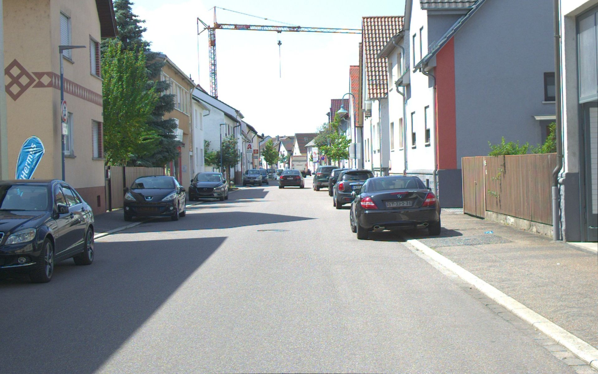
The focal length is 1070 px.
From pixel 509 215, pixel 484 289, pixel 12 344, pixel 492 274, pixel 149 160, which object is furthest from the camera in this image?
pixel 149 160

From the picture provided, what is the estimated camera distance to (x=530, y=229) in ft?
74.9

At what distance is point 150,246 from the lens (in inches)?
848

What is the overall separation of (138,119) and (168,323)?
3416 centimetres

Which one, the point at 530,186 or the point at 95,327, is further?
the point at 530,186

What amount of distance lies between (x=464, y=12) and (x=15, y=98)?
18.0 meters

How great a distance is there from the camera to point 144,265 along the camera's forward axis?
57.8 feet

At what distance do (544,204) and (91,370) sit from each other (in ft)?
49.3

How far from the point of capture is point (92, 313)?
11569 millimetres

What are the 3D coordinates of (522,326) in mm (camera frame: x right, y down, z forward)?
(2177, 1373, 10294)

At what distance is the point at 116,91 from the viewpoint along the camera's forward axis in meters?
42.2

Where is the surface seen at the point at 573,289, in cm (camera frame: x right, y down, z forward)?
(325, 124, 1257)

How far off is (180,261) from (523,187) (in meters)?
9.12

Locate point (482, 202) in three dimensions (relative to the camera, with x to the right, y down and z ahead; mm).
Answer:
(5112, 513, 29366)

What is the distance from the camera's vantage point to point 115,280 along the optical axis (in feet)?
49.9

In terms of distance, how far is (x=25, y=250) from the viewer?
14417 mm

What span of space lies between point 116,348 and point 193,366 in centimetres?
112

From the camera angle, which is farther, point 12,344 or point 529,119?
point 529,119

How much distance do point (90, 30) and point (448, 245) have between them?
708 inches

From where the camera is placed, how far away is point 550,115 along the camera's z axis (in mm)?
34549

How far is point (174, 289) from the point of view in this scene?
13.7 metres

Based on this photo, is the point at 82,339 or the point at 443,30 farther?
the point at 443,30

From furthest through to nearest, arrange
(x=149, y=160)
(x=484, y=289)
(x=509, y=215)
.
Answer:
(x=149, y=160) > (x=509, y=215) > (x=484, y=289)
